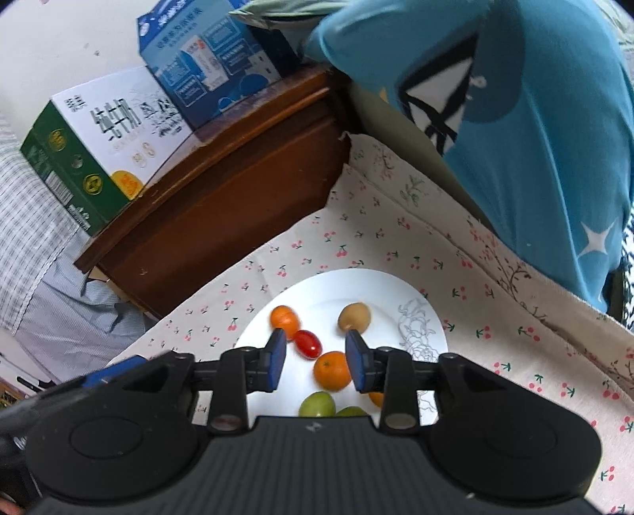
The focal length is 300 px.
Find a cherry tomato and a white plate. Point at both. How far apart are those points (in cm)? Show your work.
Cherry tomato: pixel (309, 346), depth ≈ 24.8 cm
White plate: pixel (406, 322), depth ≈ 22.6 cm
Difference in the image plane ≈ 8.2 cm
Depth difference = 24.8 - 22.6 = 2.2 cm
Distance = sqrt(difference in the image plane^2 + depth difference^2) = sqrt(8.2^2 + 2.2^2) = 8.5 cm
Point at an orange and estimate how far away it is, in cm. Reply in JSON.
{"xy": [331, 372], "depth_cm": 21.1}
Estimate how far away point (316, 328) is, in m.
0.28
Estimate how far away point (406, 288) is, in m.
0.24
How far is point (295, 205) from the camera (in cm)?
40.5
